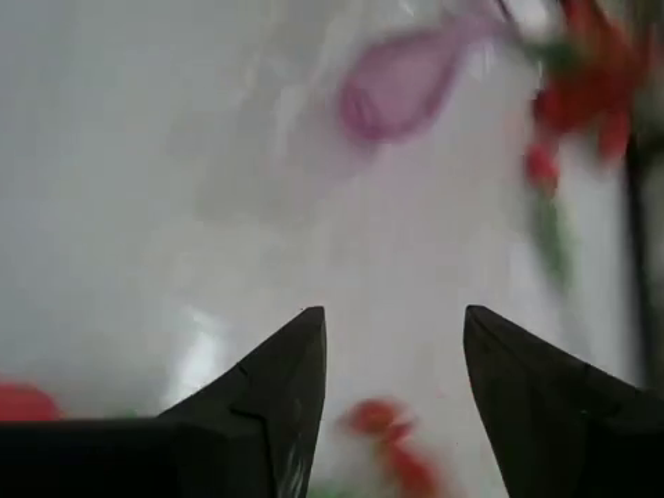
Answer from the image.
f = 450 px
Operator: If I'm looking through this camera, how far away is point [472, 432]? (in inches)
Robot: Close to 11.0in.
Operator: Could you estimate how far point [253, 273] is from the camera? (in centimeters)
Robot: 23.0cm or so.
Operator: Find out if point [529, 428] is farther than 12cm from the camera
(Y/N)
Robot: N
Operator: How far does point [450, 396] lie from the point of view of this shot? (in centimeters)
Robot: I'd estimate 27.7cm.
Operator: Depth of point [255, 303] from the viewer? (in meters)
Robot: It's about 0.226m away.
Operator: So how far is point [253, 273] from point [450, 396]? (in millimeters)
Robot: Roughly 147mm.
